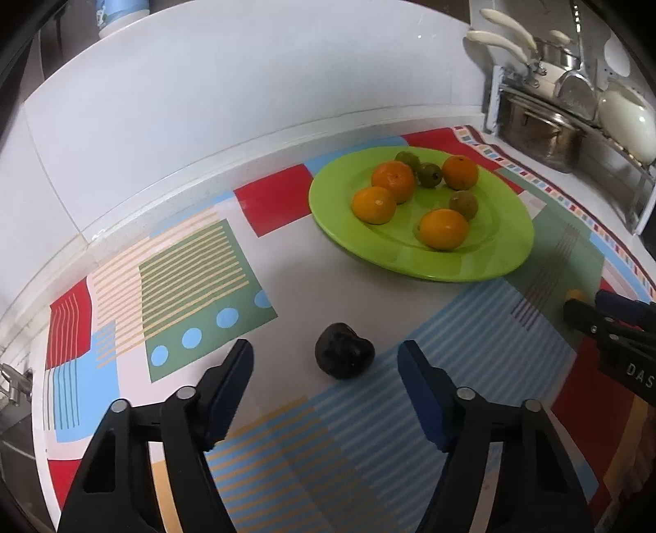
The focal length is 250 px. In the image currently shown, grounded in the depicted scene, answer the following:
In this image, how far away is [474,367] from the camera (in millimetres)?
124

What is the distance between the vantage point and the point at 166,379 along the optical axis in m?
0.136

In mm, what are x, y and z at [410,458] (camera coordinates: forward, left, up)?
(98, -43, -91)

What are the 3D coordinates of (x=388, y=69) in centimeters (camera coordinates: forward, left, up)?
(24.6, -8.5, 28.2)

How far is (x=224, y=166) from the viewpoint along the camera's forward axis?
0.236 metres

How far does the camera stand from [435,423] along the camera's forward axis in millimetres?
67

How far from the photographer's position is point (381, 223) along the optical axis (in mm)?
196

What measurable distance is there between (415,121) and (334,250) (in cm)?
27.5

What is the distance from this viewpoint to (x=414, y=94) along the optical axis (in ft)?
0.955

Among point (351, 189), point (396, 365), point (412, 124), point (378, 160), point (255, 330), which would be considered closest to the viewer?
point (396, 365)

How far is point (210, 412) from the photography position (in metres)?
0.066

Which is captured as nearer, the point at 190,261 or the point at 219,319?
the point at 219,319

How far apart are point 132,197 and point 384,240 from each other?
25.8 cm

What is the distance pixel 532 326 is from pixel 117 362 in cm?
31.9

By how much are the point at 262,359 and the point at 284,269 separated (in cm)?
7.3

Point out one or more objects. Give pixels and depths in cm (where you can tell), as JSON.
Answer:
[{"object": "dark fruit", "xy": [344, 356], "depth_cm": 11.8}, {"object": "green plate", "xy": [492, 262], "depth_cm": 15.2}, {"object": "metal rack", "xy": [615, 143]}]

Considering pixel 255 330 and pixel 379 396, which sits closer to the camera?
pixel 379 396

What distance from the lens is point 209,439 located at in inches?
2.31
